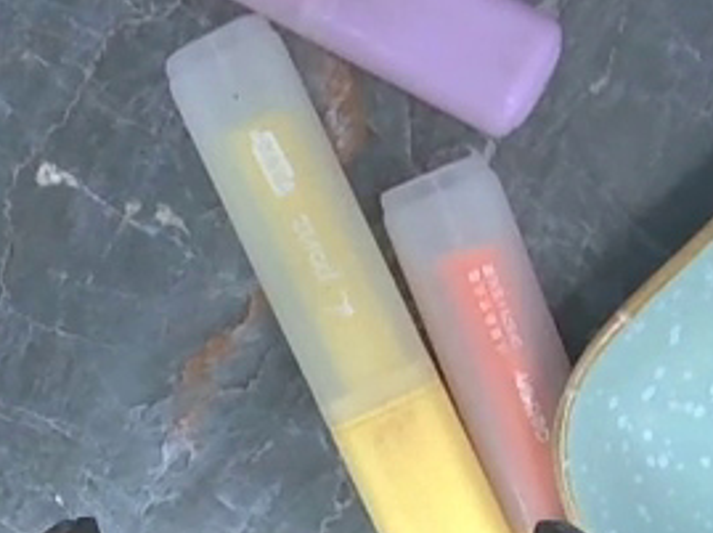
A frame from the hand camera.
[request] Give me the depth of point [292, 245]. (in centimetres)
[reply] 19.7 cm
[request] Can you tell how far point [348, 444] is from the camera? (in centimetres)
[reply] 19.8 cm
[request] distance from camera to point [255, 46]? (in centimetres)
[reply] 19.9 cm
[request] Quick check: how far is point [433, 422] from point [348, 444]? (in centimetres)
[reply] 1.7 cm
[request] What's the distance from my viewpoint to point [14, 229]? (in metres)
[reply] 0.212 m
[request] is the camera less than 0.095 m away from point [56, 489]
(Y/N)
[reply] N
